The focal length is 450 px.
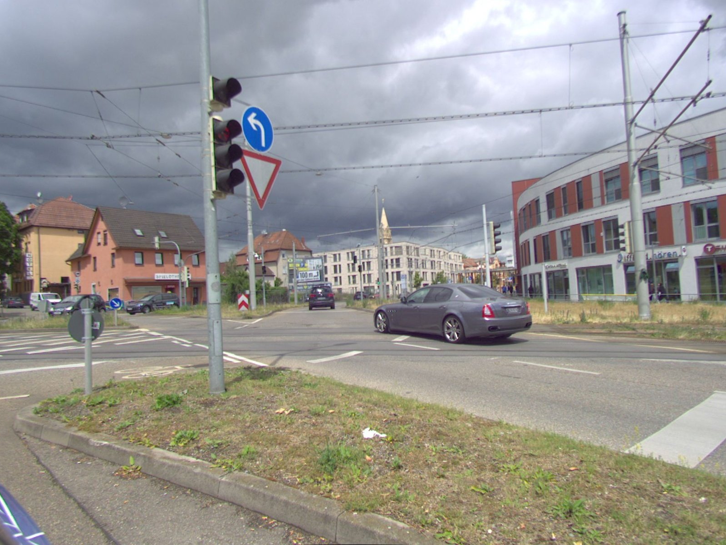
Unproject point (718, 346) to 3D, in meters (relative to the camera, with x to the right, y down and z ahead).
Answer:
(7.96, 1.61, 10.25)

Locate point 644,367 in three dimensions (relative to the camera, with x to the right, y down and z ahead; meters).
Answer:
(4.95, 1.62, 8.03)

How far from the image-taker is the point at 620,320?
1829 cm

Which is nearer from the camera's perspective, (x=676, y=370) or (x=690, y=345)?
(x=676, y=370)

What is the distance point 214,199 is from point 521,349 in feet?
25.9

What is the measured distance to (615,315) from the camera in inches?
770

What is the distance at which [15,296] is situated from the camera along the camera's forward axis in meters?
65.2

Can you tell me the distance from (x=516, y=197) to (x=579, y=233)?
25.5 m

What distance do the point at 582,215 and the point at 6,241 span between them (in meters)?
68.9

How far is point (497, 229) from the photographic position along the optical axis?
16.2m

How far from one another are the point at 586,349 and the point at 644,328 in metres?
5.47

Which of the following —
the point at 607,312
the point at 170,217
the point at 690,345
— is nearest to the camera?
the point at 690,345

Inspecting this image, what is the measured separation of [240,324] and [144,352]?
1053cm

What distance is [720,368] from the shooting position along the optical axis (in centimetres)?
791

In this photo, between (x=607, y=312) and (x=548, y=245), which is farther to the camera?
(x=548, y=245)

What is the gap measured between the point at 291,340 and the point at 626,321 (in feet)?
38.9

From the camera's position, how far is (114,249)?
152 ft

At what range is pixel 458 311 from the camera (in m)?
10.7

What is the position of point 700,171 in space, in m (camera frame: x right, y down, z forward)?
(23.47, -6.79, 31.82)

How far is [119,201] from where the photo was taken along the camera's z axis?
50.9 meters

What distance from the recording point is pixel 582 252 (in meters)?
41.2

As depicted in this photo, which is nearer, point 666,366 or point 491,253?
point 666,366

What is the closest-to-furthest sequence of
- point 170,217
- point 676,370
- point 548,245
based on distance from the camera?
point 676,370, point 548,245, point 170,217
